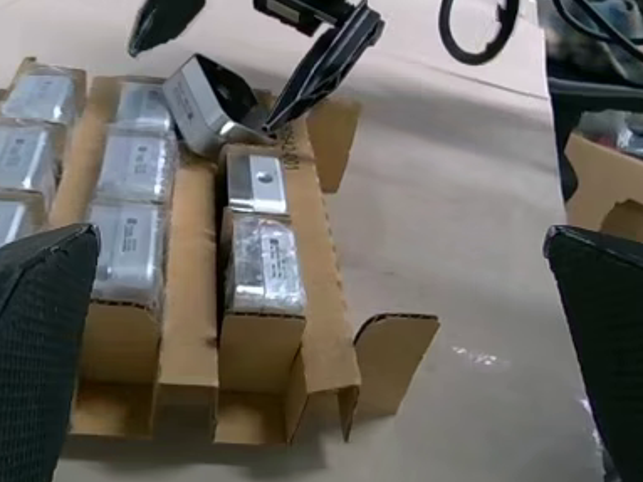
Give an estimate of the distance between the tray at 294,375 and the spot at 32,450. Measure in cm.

13.7

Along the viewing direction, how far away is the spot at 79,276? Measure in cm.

9.2

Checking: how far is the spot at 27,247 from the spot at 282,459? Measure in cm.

14.6

